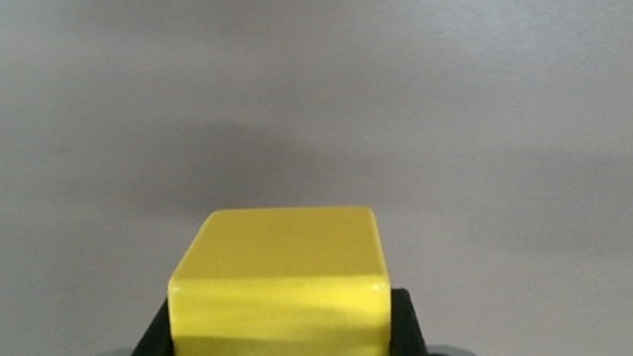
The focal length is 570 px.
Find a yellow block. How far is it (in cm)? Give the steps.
Position in the image: (279, 296)
Edge pixels: (172, 332), (388, 332)
Span in pixels = 388 - 172 = 216 px
Actual span ≈ 4.8 cm
Distance from the camera = focal length · actual span / span in pixels = 570 · 4.8 / 216 = 12.7 cm
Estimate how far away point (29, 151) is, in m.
0.301
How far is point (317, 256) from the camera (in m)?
0.135
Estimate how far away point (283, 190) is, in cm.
29.9
